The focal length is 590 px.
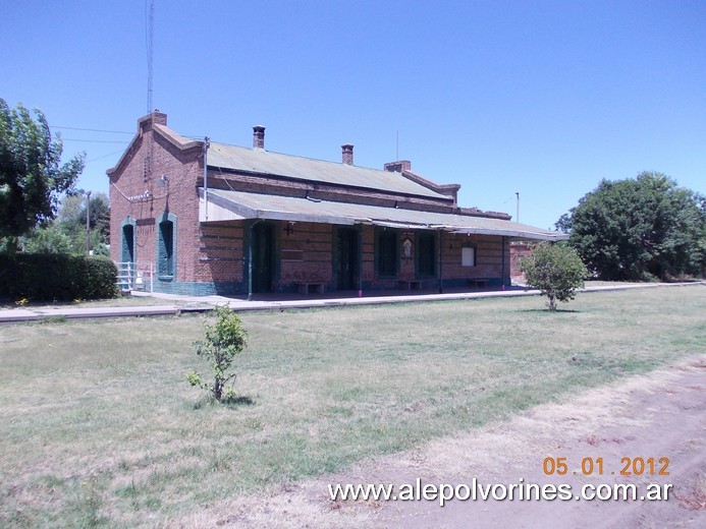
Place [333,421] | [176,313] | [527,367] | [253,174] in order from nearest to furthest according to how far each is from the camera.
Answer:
[333,421] < [527,367] < [176,313] < [253,174]

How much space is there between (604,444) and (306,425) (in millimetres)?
2669

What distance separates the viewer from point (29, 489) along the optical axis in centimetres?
389

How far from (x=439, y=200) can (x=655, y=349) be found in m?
20.6

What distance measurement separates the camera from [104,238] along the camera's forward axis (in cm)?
4678

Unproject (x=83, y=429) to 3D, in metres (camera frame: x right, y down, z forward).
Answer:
(-2.36, 1.44, 5.14)

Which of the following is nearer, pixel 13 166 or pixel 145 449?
pixel 145 449

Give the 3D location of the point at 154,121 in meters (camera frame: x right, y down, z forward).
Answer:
(-7.74, -5.58, 22.97)

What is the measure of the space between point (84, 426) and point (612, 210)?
40.2 meters

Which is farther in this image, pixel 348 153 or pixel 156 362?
pixel 348 153

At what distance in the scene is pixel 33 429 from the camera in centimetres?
514

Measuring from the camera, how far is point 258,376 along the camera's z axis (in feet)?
24.6

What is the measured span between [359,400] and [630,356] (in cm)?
538

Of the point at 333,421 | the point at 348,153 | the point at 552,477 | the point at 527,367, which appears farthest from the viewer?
the point at 348,153

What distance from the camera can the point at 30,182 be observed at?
51.8ft

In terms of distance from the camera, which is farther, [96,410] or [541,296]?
[541,296]

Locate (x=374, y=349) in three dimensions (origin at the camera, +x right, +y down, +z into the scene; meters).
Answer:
(0.36, 1.44, 9.95)

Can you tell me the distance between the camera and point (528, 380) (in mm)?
7523

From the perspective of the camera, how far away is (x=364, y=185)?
86.5ft

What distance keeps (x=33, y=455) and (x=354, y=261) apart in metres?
20.3

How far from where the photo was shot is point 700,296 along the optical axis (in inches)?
1027

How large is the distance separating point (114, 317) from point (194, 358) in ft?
20.0

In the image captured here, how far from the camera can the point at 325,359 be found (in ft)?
29.1
